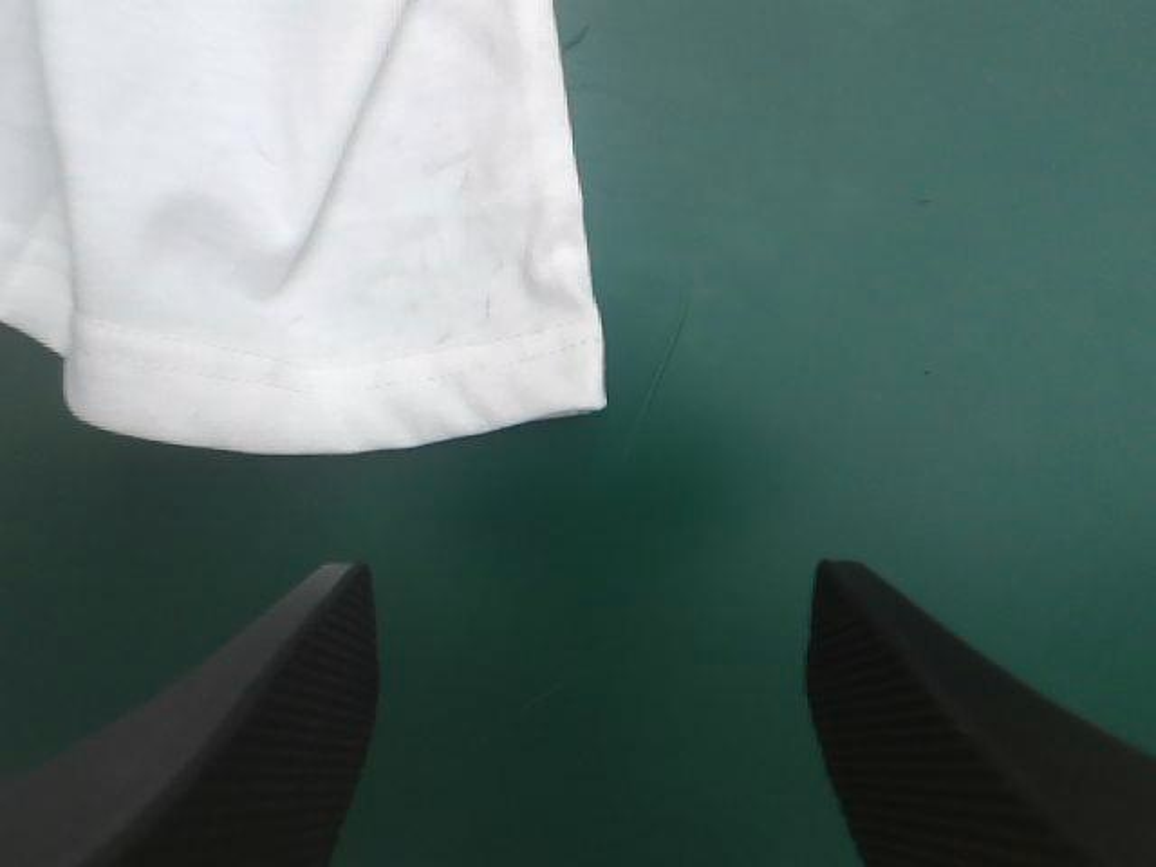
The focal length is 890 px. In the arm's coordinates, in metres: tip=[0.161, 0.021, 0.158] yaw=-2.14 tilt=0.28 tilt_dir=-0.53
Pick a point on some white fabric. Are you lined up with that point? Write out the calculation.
White fabric: pixel (291, 217)
Going straight down, the gripper lands at: (585, 497)
Gap right in the image ≈ -0.067 m
Gap up in the image ≈ 0.063 m
Image right, in the arm's axes = (cos(yaw), sin(yaw)) = (cos(-2.14), sin(-2.14)) = (-0.539, -0.842)
Image up, in the arm's axes = (-sin(yaw), cos(yaw)) = (0.842, -0.539)
Move = gap right * image right + gap up * image up = -0.067 * (-0.539, -0.842) + 0.063 * (0.842, -0.539) = (0.089, 0.022) m
Target = tip + move = (0.161, 0.021) + (0.089, 0.022) = (0.250, 0.043) m
Distance to move = sqrt(0.089^2 + 0.022^2) = 0.092 m
Lined up (within 0.02 m)? 0.092 >= 0.02, so no
